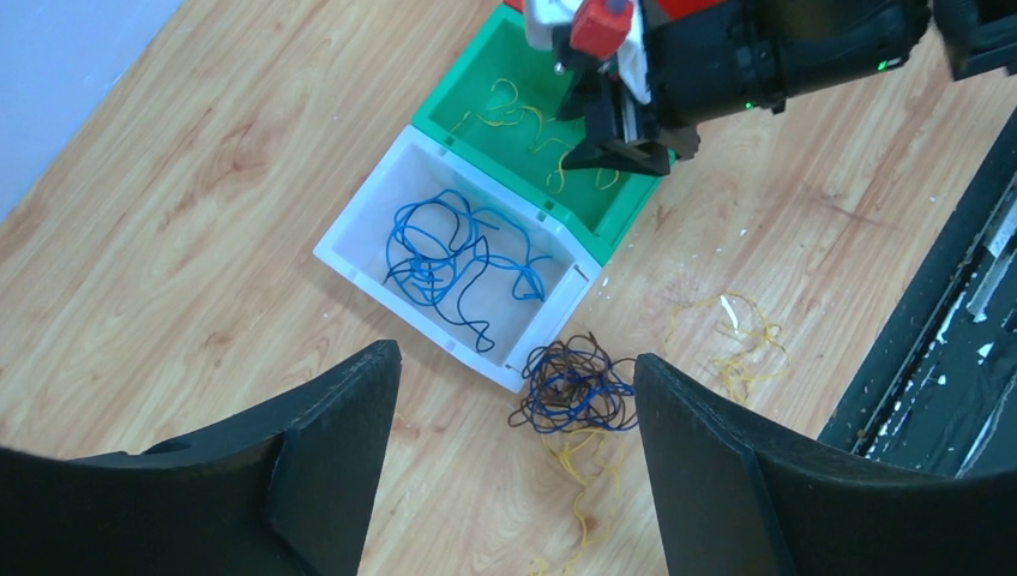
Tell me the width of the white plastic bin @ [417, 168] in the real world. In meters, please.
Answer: 0.118 meters.
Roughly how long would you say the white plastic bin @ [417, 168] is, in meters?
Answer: 0.184 meters.
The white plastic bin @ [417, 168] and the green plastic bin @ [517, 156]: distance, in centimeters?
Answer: 9.2 centimeters.
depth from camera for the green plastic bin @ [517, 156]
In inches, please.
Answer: 18.1 inches.
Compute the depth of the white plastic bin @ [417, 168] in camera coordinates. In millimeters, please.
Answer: 419 millimeters.
